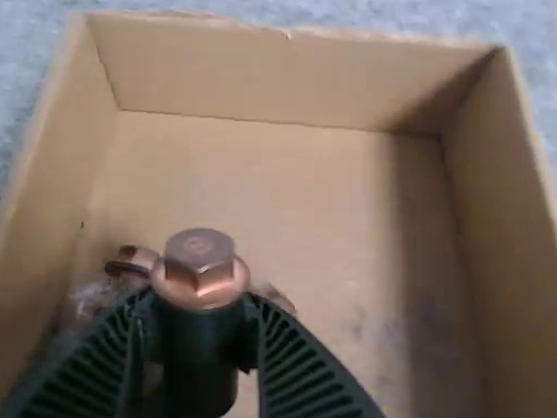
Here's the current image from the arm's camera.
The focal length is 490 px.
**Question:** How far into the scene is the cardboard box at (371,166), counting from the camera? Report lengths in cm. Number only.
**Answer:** 21.0

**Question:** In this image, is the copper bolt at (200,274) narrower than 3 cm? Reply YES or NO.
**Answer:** YES

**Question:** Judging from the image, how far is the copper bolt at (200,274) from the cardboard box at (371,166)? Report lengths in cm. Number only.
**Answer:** 13.6

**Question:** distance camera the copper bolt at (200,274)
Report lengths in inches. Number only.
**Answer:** 3.7

